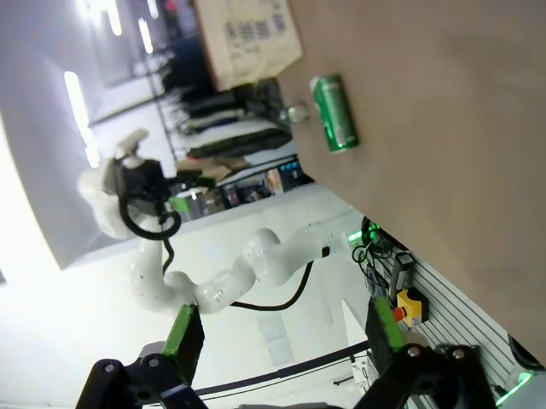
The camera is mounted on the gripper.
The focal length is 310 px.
At what distance from the camera does the spot at pixel (36, 90) appear in cm? A rough figure will do. Say it as you would aloud.

one hundred eighty centimetres

Which is closest to the camera between the spot at pixel (182, 257) and the spot at pixel (326, 39)?

the spot at pixel (326, 39)

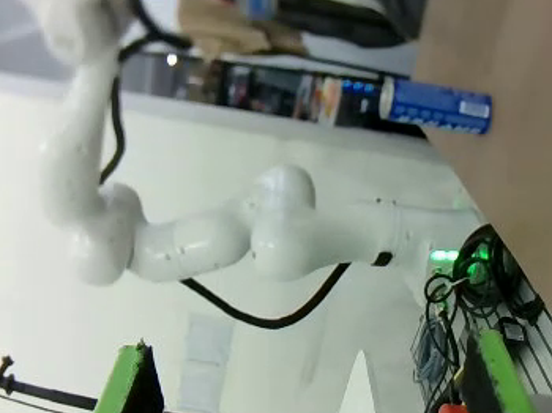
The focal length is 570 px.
At what distance from the camera does the spot at pixel (24, 290) appear in cm? A rough figure will do. Say it as you would aloud.

one hundred eighty-five centimetres

Which is closest to the camera between the spot at pixel (470, 68) and the spot at pixel (407, 141)?

the spot at pixel (470, 68)

